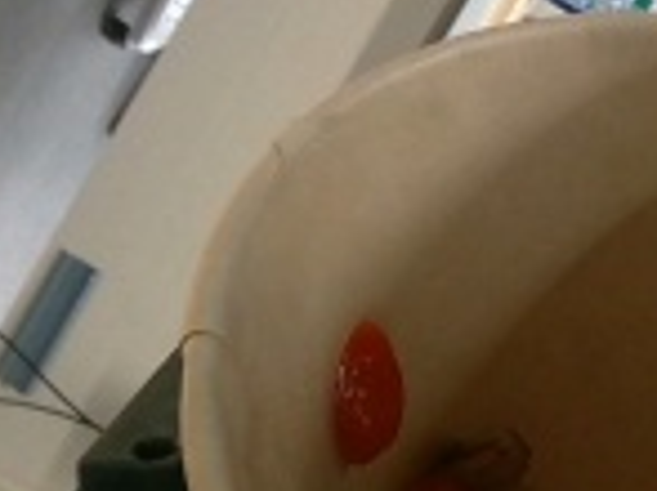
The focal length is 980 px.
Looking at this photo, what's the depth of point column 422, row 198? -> 9.8 cm
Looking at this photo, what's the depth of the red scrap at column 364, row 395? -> 10.5 cm
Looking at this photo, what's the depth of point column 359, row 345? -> 10.1 cm
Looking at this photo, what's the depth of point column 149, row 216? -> 151.0 cm
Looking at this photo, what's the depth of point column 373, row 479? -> 11.4 cm
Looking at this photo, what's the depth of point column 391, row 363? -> 11.0 cm
